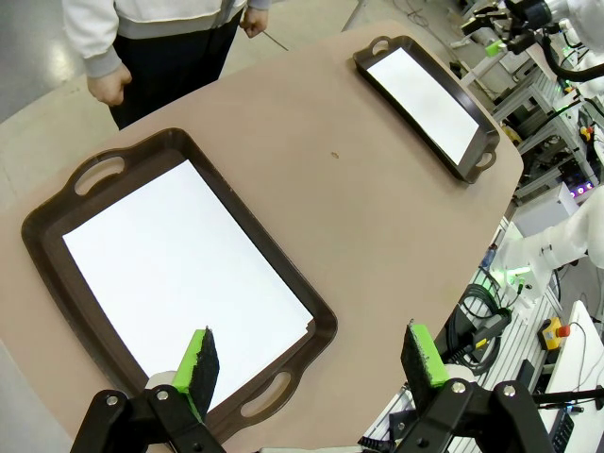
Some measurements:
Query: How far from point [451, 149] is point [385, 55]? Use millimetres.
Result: About 295 mm.
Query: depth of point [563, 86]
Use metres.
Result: About 2.041 m.
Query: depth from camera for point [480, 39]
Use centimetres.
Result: About 331.1 cm.
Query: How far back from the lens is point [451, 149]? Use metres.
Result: About 0.735 m.
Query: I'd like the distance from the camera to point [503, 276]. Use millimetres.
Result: About 879 mm.
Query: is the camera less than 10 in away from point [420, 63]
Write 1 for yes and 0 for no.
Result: 0
